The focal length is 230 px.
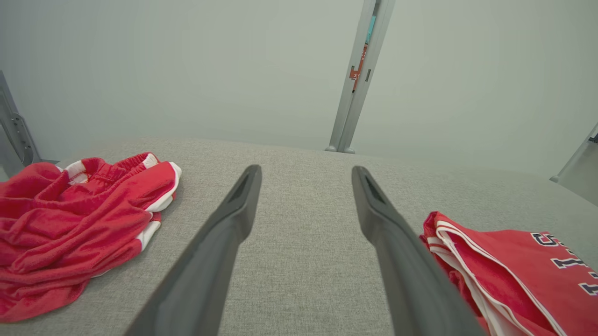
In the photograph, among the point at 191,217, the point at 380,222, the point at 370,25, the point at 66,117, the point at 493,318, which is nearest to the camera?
the point at 380,222

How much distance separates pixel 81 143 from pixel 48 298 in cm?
76.8

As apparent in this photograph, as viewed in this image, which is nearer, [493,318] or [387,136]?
[493,318]

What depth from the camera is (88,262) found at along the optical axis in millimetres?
167

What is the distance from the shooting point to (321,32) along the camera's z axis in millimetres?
604

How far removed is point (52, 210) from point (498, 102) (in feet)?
3.473

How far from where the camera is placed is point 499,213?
348 mm

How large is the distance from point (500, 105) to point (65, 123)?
139.6cm

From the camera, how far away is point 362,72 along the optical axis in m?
0.664

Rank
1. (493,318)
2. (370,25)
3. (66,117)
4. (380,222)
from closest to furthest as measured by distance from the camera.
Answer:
(380,222) < (493,318) < (370,25) < (66,117)

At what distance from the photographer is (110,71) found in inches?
24.01

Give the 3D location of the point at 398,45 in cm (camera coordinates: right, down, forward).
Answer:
(27.9, -32.4, 63.2)

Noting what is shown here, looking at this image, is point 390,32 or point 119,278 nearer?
point 119,278

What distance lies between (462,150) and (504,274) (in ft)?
2.466

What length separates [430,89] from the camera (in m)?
0.703

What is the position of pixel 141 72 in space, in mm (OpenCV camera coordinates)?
(-434, -244, 619)

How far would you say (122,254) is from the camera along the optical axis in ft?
0.614

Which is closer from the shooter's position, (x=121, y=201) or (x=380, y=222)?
(x=380, y=222)

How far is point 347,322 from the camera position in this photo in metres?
0.185

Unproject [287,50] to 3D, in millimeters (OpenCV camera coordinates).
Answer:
(-32, -301, 619)

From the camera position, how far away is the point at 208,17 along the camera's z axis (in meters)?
0.567

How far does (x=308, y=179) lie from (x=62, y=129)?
0.828 meters

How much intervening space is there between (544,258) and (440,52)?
606 mm
